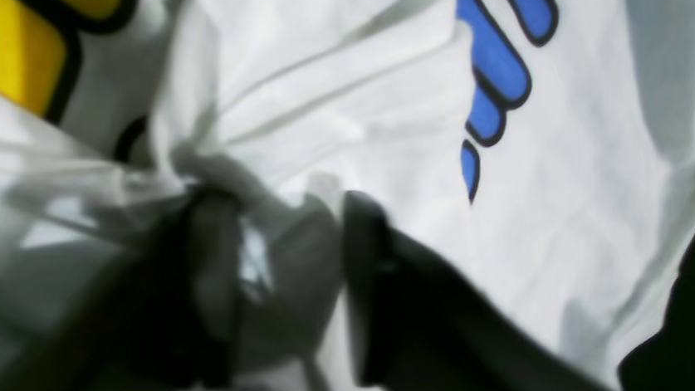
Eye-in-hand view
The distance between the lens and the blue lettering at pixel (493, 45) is 0.16 metres.
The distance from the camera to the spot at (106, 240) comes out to 0.08 metres.
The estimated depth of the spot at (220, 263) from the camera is 0.08 metres.
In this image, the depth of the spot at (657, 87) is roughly 0.21 metres.
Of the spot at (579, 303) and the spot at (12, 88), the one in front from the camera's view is the spot at (12, 88).
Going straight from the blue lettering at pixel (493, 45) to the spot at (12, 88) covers 0.14 metres.
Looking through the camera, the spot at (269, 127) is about 0.10 metres away.
